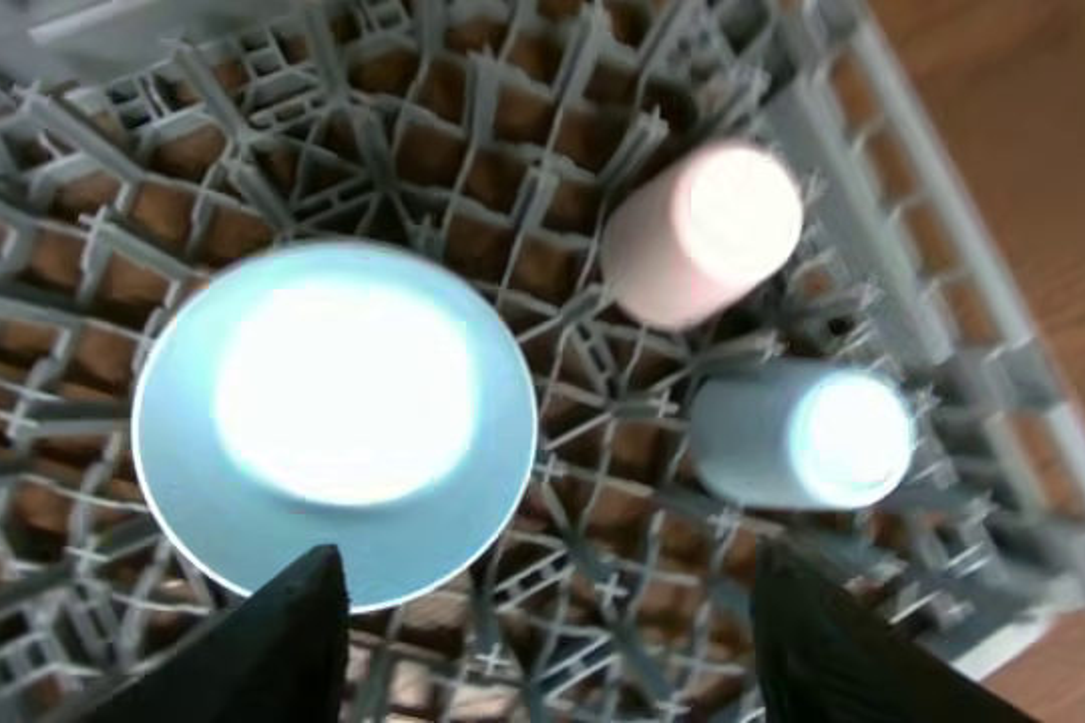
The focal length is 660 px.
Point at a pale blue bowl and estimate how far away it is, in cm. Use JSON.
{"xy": [332, 420], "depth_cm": 22.6}
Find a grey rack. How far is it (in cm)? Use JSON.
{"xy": [583, 583], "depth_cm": 33.0}
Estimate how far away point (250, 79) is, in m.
0.33
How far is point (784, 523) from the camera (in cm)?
34.7
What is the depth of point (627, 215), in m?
0.30
